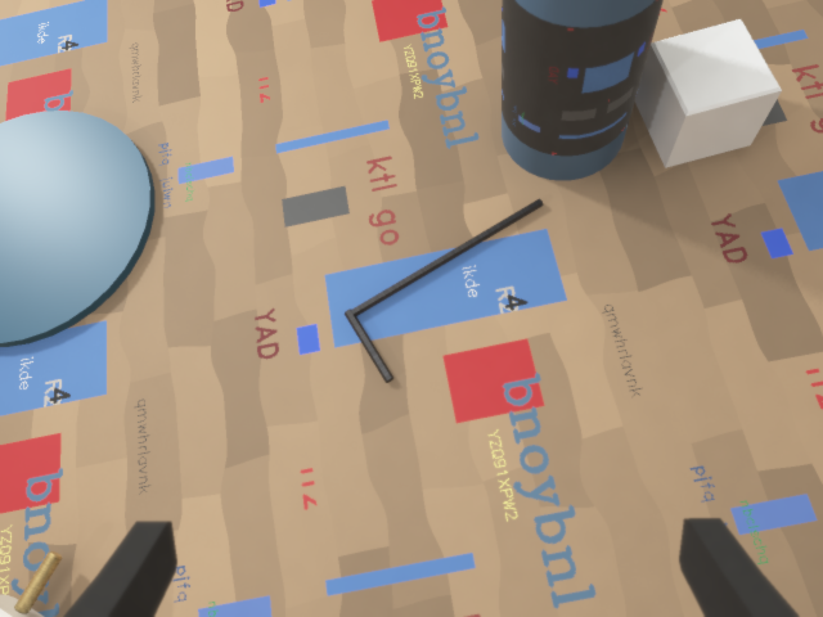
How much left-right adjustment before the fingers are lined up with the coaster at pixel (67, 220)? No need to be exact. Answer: 13 cm left
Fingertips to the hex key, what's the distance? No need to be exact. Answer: 13 cm
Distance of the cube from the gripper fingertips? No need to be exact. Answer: 17 cm
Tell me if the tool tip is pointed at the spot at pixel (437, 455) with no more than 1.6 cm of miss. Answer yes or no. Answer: no
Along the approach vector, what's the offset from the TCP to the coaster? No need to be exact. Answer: 15 cm
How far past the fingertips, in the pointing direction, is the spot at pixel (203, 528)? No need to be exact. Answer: 8 cm
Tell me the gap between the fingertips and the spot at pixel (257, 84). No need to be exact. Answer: 21 cm
